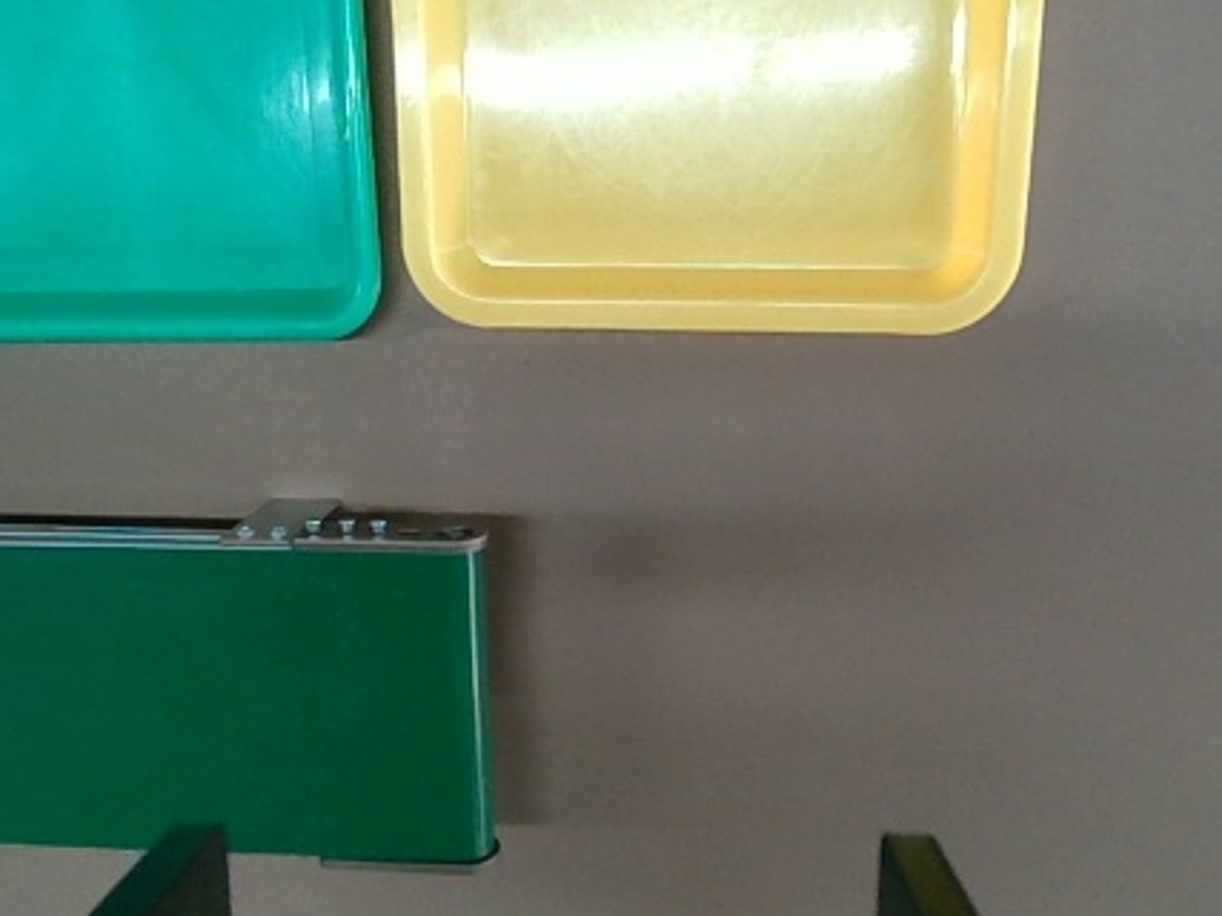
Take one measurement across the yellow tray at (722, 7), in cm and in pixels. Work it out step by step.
Actual size ~ 26.4 cm
Opposite edges: (396, 48), (1037, 48)
Size in pixels = 1037 - 396 = 641 px
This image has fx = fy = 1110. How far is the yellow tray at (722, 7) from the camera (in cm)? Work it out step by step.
Depth = focal length * actual size / size in pixels = 1110 * 26.4 / 641 = 45.7 cm
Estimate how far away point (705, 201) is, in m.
0.49
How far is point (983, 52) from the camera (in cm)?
46.3
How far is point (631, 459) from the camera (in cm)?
52.4
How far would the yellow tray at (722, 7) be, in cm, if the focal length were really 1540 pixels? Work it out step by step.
Depth = focal length * actual size / size in pixels = 1540 * 26.4 / 641 = 63.4 cm
